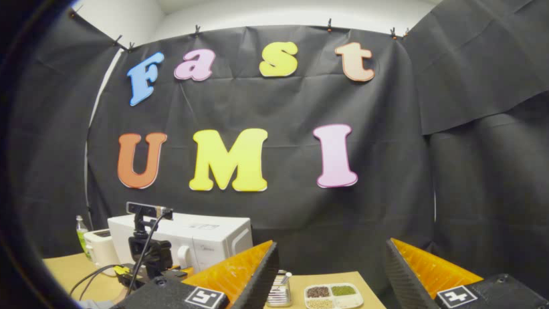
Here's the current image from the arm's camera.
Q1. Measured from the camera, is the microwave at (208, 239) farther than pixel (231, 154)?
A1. nope

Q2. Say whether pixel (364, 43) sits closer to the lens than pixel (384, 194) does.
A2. nope

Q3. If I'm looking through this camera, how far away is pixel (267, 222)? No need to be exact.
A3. about 90 centimetres

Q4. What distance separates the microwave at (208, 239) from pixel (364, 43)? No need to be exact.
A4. about 129 centimetres

